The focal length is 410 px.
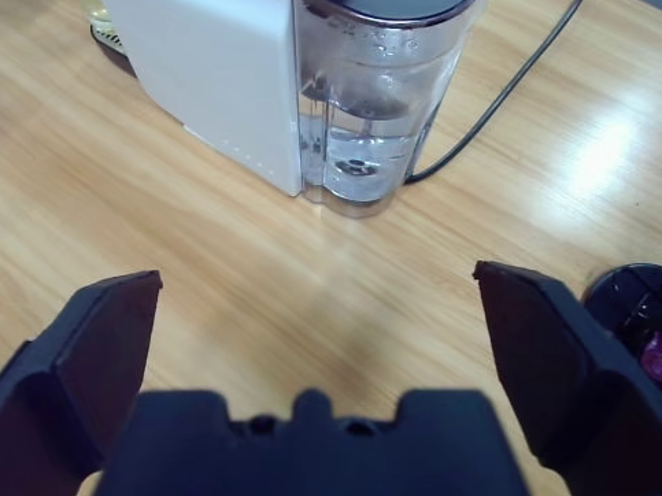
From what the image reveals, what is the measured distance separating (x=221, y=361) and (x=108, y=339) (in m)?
0.207

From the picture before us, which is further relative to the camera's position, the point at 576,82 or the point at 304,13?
the point at 576,82

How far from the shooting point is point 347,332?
11.60 inches

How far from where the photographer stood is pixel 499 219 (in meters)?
0.343

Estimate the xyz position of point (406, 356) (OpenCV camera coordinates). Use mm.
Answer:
(54, 78, 288)

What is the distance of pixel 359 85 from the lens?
221mm

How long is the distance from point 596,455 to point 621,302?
28.2 centimetres

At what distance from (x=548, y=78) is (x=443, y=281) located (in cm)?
24.1

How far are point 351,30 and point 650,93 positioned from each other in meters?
0.368

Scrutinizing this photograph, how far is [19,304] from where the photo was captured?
29.1 cm

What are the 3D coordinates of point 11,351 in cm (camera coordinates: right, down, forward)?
(-23.0, 7.4, 27.4)

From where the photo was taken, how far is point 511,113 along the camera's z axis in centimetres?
39.4

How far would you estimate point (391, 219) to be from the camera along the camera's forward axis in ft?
1.113

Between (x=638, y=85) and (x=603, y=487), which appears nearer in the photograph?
(x=603, y=487)

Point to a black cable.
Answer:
(507, 88)

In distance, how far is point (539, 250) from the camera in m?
0.332

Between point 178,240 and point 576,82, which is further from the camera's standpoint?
point 576,82

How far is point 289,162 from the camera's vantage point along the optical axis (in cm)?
30.2
